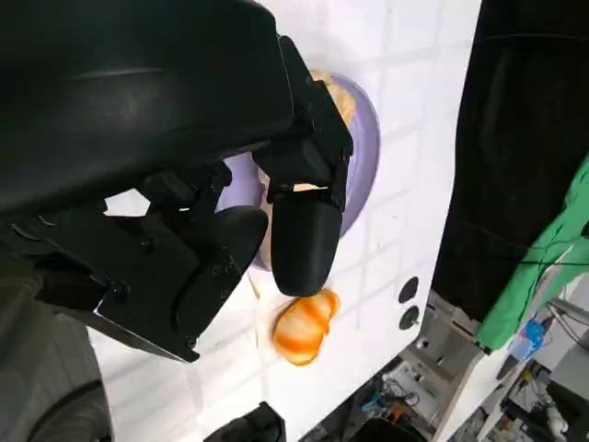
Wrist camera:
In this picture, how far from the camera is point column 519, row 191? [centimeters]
Approx. 78.1 centimeters
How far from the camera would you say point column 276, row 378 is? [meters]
Approx. 0.475 meters
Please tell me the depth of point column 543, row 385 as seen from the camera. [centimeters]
Approx. 157.6 centimeters
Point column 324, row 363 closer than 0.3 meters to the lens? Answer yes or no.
No
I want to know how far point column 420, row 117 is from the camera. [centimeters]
Approx. 46.2 centimeters
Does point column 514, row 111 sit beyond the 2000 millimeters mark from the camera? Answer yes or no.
No
